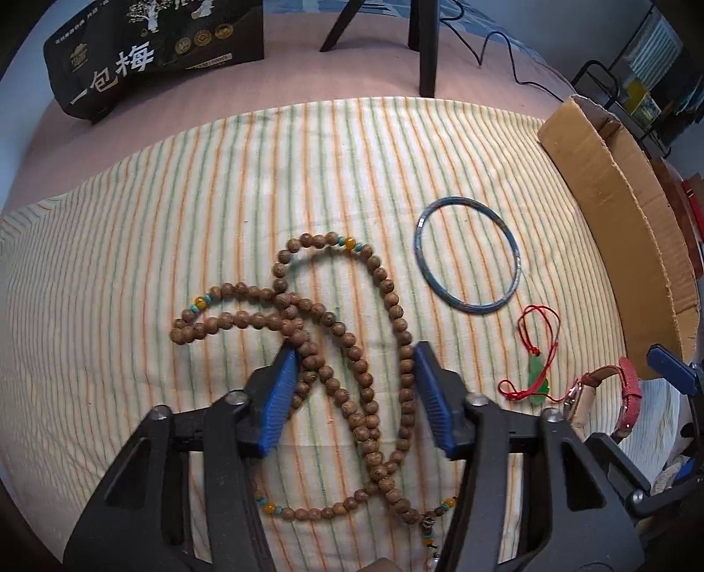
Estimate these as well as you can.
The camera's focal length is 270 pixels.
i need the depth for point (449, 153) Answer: About 16.4 cm from the camera.
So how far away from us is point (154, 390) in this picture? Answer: Estimated at 10.0 cm.
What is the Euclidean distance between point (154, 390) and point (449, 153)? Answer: It's about 22.6 cm.
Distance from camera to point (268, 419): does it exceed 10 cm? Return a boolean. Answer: False
